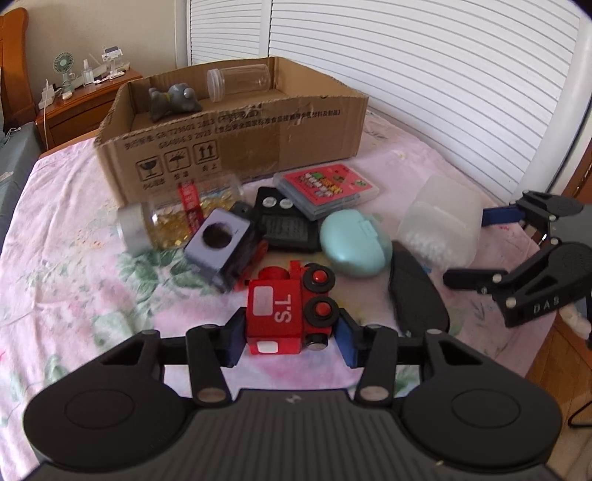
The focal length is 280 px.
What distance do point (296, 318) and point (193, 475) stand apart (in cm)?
9.7

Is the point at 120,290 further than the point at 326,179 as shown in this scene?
No

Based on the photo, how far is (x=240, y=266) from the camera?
0.155 metres

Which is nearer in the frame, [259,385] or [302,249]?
[259,385]

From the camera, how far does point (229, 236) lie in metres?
0.148

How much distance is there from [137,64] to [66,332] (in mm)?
1478

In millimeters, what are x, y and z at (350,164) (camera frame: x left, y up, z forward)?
(-62, 91, 286)

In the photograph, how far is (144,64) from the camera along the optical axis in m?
1.038

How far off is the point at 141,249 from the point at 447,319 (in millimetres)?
213

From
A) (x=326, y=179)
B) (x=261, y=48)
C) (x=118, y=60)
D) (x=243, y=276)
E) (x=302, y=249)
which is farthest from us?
(x=118, y=60)

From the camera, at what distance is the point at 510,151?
345 millimetres

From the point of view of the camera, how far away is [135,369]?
65 mm

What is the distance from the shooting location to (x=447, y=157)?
45.6cm

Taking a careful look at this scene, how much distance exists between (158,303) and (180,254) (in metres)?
0.043

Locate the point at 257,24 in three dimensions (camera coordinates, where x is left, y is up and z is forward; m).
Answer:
(0.114, 0.711, 0.655)

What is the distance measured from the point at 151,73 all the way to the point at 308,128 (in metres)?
1.418

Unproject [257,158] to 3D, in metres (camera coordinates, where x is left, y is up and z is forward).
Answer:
(0.032, 0.080, 0.237)

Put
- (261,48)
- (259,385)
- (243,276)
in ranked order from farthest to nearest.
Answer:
(261,48) > (243,276) > (259,385)

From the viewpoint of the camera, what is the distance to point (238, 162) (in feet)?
0.757

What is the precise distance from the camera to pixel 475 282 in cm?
16.7

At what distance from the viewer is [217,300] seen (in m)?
0.173

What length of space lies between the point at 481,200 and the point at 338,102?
0.160m
